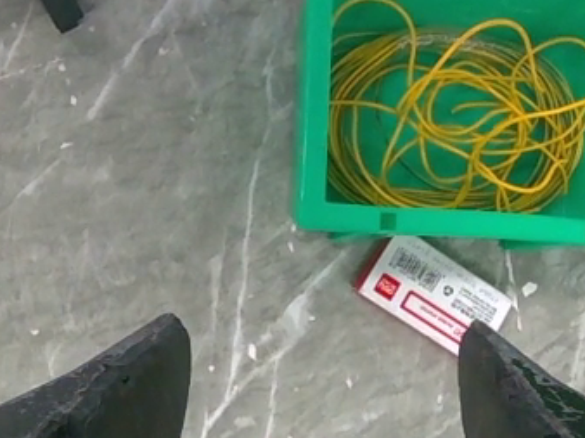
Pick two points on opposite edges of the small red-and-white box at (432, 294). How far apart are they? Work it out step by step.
Actual size ≈ 3.7 cm
Endpoints: (411, 328), (453, 262)
Size in the image = √((453 - 411)² + (328 - 262)²) = 78 px
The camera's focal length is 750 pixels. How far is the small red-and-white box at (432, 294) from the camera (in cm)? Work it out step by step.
Depth = focal length · actual size / size in the image = 750 · 3.7 / 78 = 35.6 cm
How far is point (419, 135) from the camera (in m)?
0.338
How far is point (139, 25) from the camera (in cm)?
34.8
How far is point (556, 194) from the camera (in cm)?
37.4
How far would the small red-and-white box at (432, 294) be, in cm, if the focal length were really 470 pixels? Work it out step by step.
Depth = focal length · actual size / size in the image = 470 · 3.7 / 78 = 22.3 cm
